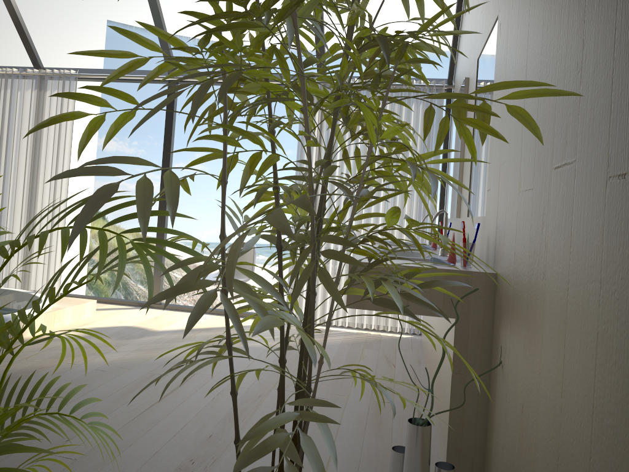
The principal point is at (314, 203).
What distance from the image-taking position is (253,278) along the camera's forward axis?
2.63 ft

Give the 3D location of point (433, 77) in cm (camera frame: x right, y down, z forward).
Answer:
(319, -337, 1452)

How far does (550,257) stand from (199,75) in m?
0.94

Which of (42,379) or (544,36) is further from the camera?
(544,36)

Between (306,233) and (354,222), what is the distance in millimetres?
3517

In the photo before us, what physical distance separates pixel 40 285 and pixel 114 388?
2.72 metres

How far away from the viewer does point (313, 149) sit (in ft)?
15.1

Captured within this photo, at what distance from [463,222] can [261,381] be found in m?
1.56

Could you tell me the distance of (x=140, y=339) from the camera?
373cm

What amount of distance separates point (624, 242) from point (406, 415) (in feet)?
6.62

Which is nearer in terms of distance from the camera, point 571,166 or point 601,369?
point 601,369

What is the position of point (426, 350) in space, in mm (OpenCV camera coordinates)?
(728, 956, 3533)

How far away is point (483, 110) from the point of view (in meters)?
0.80

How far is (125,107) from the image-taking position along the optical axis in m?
14.2

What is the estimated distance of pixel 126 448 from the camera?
207 centimetres

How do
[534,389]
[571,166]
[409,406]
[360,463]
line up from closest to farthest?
[571,166], [534,389], [360,463], [409,406]

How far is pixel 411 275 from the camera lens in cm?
93

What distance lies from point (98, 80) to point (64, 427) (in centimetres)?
368

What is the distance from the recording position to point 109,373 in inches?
116

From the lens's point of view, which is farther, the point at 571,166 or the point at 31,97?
the point at 31,97

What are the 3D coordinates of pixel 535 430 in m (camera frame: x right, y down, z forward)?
(0.53, 0.54, 1.29)

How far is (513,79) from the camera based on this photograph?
1.87 metres

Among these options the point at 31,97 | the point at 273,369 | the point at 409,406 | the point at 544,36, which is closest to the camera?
the point at 544,36
